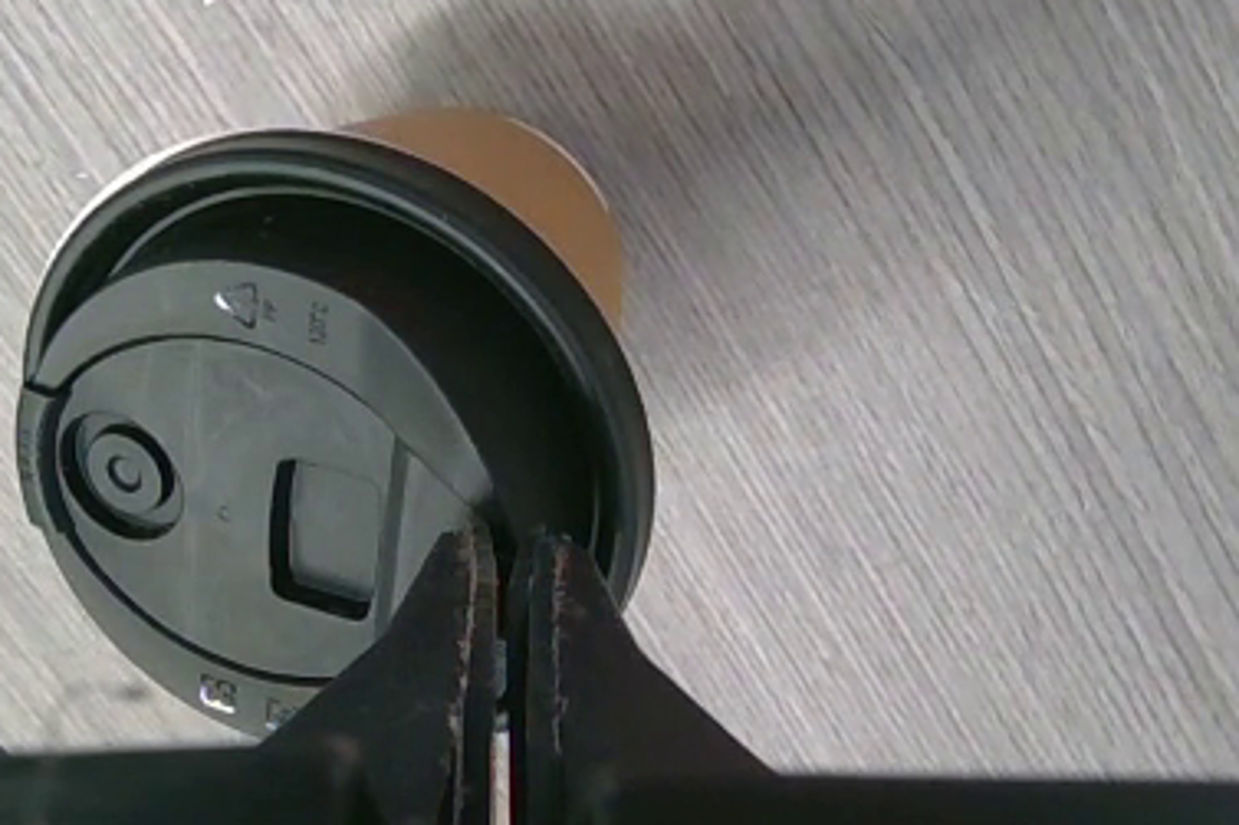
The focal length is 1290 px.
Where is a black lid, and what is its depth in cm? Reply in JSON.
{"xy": [303, 359], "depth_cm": 15.0}
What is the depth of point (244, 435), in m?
0.158
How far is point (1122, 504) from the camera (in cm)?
26.0
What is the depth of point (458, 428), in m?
0.147
